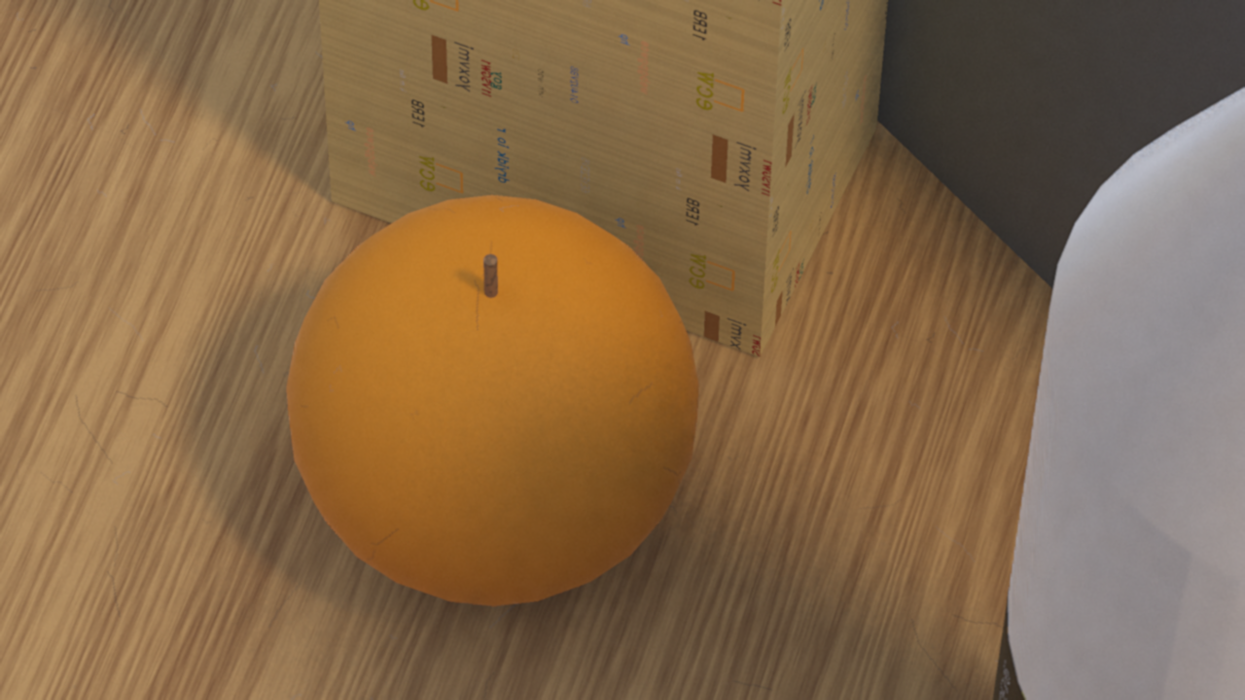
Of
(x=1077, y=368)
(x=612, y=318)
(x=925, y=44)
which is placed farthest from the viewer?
(x=925, y=44)

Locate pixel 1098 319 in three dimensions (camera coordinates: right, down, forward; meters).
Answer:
(0.066, -0.004, 0.682)

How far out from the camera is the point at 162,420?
961 mm

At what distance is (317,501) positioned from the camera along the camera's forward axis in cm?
91.3

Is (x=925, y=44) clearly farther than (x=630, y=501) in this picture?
Yes

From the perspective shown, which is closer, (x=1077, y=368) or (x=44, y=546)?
(x=1077, y=368)

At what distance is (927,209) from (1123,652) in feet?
0.972

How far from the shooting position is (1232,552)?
2.197 ft

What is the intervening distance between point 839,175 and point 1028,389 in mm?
58

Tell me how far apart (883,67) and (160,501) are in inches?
6.66

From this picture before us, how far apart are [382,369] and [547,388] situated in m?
0.030

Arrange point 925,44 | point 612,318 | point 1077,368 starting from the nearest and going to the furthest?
point 1077,368
point 612,318
point 925,44

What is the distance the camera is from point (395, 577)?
91.3 cm

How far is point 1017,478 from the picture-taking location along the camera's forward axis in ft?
3.136

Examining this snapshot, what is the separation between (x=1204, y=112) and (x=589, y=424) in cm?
21.9

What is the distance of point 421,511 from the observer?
892 mm

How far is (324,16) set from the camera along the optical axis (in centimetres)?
94.0

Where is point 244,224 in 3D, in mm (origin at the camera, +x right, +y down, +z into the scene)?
(-75, -25, 988)

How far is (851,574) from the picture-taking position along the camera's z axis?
943 mm

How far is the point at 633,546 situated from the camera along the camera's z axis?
91.5 centimetres

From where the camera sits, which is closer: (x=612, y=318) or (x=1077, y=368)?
(x=1077, y=368)

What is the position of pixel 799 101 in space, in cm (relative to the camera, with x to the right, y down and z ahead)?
(3.3, -4.6, 92.1)

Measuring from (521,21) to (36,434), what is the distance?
13.0cm
